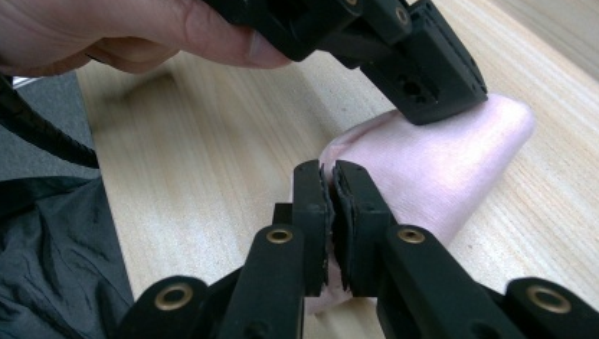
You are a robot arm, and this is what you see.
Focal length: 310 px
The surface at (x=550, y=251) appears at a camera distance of eleven centimetres.
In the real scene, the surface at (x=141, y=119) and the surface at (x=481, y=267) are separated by sixteen centimetres, point to point.
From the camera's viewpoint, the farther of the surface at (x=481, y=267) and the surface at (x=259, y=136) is the surface at (x=259, y=136).
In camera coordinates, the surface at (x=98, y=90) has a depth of sixteen centimetres.
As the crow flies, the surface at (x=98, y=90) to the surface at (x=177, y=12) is twelve centimetres.
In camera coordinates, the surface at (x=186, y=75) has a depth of sixteen centimetres.
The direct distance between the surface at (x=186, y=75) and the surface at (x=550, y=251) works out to eighteen centimetres.
